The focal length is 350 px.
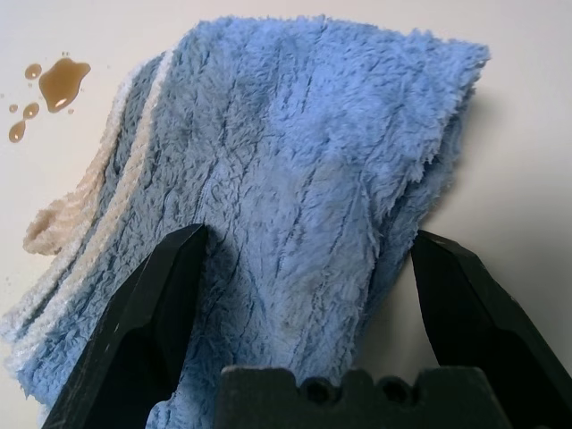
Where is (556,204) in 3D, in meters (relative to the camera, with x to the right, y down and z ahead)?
(0.088, -0.003, 0.111)

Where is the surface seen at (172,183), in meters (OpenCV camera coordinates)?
(-0.036, -0.010, 0.117)

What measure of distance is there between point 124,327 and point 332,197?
5.9 cm

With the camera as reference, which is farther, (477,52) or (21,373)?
(21,373)

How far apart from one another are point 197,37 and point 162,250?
2.93 inches

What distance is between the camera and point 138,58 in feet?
0.562

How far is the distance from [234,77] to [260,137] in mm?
22

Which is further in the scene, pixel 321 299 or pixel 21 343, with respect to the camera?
pixel 21 343

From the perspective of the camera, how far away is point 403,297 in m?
0.118

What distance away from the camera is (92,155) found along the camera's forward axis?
162 millimetres

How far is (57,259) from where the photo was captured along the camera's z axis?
12.8 cm

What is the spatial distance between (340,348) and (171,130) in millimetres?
86

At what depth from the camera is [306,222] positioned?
0.319 feet

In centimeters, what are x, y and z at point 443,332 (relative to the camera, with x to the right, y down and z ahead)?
(4.4, 3.2, 9.6)

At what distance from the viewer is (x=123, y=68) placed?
172 mm

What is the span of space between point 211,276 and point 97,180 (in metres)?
0.060

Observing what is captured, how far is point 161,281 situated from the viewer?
83mm

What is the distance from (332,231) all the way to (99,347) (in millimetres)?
60

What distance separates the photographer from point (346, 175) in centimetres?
9.6

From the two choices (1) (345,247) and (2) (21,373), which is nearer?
(1) (345,247)

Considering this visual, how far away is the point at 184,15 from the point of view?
0.562ft
